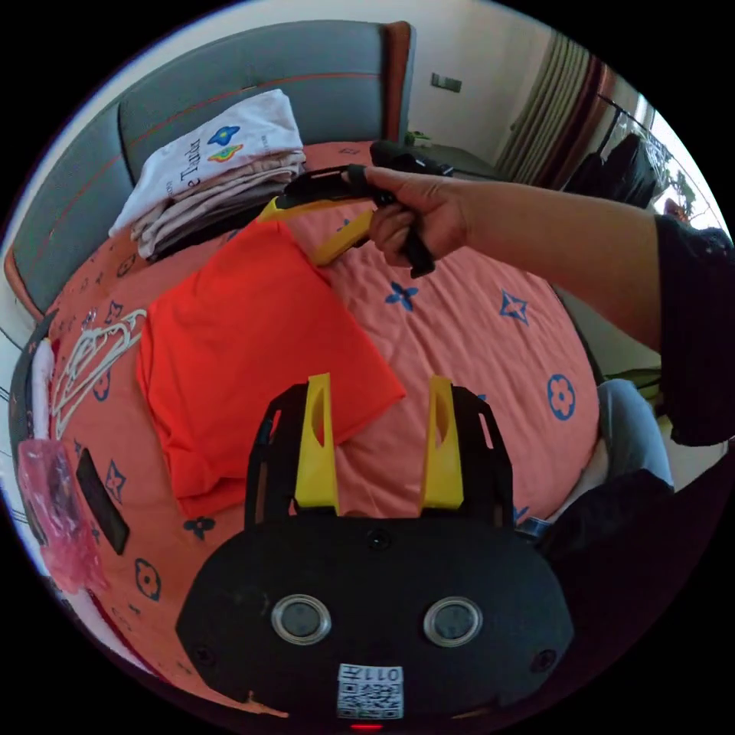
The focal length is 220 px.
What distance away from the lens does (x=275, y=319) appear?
0.749ft

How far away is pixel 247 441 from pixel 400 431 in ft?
0.519

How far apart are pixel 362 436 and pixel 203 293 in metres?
0.271

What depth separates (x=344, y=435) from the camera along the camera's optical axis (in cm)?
20.1

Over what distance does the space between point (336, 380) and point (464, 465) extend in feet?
0.548

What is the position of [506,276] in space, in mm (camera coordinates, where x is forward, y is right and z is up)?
(299, 231, 165)

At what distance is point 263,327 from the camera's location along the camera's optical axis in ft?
0.740

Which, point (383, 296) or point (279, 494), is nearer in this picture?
point (279, 494)

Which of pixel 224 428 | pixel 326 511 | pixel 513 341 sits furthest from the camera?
pixel 513 341

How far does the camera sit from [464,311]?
267 millimetres

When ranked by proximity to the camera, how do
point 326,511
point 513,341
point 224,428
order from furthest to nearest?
point 513,341
point 224,428
point 326,511

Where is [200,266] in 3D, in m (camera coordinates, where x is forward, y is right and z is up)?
(0.272, -0.288, 0.183)

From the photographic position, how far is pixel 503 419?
226mm

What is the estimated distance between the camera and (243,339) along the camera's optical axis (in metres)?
0.222

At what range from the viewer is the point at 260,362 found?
22.1 cm

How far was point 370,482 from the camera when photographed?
193mm

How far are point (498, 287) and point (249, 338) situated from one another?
36.0 cm

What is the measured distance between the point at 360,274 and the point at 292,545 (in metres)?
0.286

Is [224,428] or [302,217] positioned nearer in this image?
[224,428]

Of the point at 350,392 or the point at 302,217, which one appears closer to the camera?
the point at 350,392

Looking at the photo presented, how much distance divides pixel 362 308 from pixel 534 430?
27.2cm

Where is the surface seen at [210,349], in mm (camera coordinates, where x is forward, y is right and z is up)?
(211, -187, 29)

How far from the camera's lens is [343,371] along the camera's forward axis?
0.224 meters
